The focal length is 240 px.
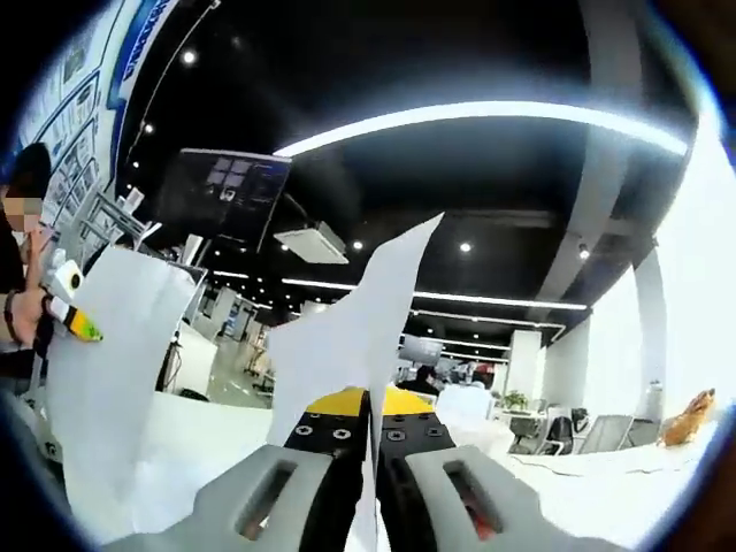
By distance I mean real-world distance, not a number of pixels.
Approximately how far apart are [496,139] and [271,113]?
216.0 cm

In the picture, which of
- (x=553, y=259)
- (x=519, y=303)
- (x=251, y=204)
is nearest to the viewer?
(x=251, y=204)

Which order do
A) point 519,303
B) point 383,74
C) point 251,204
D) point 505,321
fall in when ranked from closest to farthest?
1. point 251,204
2. point 383,74
3. point 519,303
4. point 505,321

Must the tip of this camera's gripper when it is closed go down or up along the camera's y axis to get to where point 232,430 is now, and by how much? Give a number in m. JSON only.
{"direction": "down", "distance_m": 0.319}

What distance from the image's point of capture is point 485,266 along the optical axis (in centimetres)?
333.1

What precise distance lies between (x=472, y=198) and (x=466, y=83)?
1302mm

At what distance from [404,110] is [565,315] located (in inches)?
191.49

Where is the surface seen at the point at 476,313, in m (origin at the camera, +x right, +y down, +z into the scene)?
(2.343, 0.749, 4.860)

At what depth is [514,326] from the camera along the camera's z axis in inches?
190.21

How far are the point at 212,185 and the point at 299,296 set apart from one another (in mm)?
4922

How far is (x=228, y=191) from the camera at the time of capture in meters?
0.70

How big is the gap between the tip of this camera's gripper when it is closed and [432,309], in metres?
5.34

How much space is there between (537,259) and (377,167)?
2501 millimetres

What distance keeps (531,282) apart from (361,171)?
3.10 metres

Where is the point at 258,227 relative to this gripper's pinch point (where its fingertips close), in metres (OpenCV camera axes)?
(-0.363, -0.221, 0.576)

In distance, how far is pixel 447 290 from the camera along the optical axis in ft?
13.95

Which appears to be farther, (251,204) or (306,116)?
(306,116)

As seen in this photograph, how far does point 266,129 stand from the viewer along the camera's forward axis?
81.66 inches

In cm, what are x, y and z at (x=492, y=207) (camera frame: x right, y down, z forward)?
(139.0, -80.1, 237.9)

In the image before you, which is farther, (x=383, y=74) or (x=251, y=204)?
(x=383, y=74)

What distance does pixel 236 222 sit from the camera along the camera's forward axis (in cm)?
69.8

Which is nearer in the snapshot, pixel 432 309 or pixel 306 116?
pixel 306 116

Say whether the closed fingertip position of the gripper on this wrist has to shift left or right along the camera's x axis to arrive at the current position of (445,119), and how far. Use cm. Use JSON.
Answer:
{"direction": "right", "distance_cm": 49.3}

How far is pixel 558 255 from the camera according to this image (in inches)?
98.77

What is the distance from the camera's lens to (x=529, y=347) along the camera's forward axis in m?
4.49

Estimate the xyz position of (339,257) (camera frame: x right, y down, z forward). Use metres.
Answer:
(-0.428, -0.324, 3.560)

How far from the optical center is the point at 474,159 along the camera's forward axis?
1936 mm
